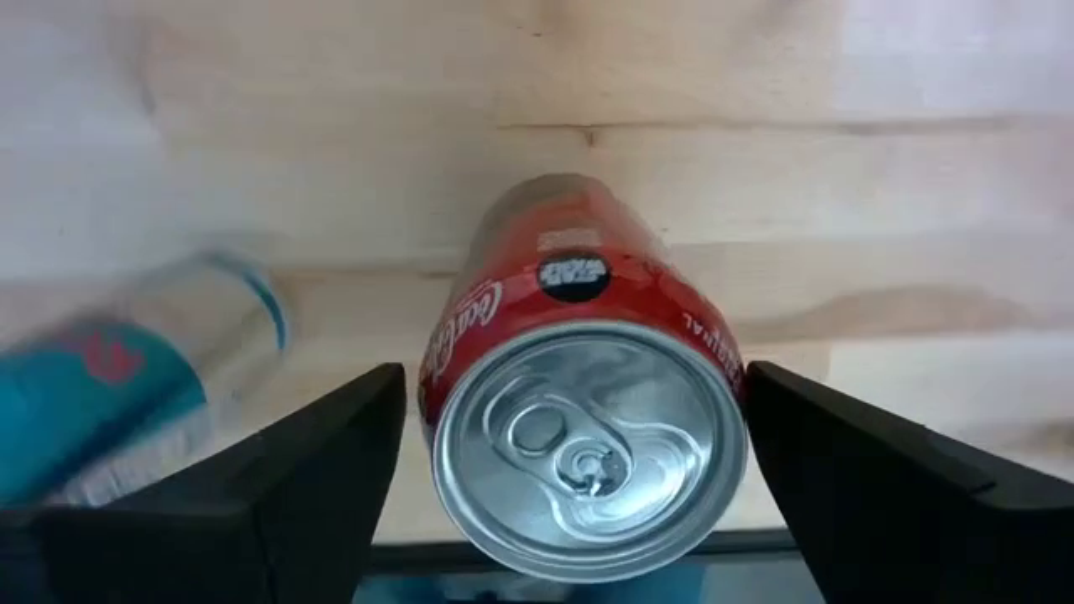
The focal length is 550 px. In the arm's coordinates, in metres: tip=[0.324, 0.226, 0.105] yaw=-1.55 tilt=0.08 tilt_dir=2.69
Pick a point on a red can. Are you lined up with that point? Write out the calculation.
Red can: pixel (579, 421)
Spot straight below the gripper: (591, 393)
Offset right in the image ≈ -0.003 m
Offset up in the image ≈ 0.003 m
Image right, in the arm's axes = (cos(yaw), sin(yaw)) = (cos(-1.55), sin(-1.55)) = (0.021, -1.000)
Image up, in the arm's axes = (-sin(yaw), cos(yaw)) = (1.000, 0.021)
Move = offset right · image right + offset up · image up = -0.003 · (0.021, -1.000) + 0.003 · (1.000, 0.021) = (0.003, 0.003) m
Goal = tip + move = (0.324, 0.226) + (0.003, 0.003) = (0.327, 0.229) m
Length of the move = √(0.003² + 0.003²) = 0.004 m
Lined up (within 0.02 m)? 0.004 < 0.02, so yes
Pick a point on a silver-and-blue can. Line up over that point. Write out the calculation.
Silver-and-blue can: pixel (143, 378)
Spot straight below the gripper: (591, 393)
Offset right in the image ≈ -0.112 m
Offset up in the image ≈ -0.013 m (as if seen from straight overhead; perspective puts the point's pixel above the landing spot)
Image right, in the arm's axes = (cos(yaw), sin(yaw)) = (cos(-1.55), sin(-1.55)) = (0.021, -1.000)
Image up, in the arm's axes = (-sin(yaw), cos(yaw)) = (1.000, 0.021)
Move = offset right · image right + offset up · image up = -0.112 · (0.021, -1.000) + (-0.013) · (1.000, 0.021) = (-0.015, 0.112) m
Goal = tip + move = (0.324, 0.226) + (-0.015, 0.112) = (0.309, 0.338) m
Length of the move = √((-0.015)² + 0.112²) = 0.113 m
Lined up before moving (within 0.02 m)? 0.113 ≥ 0.02, so no
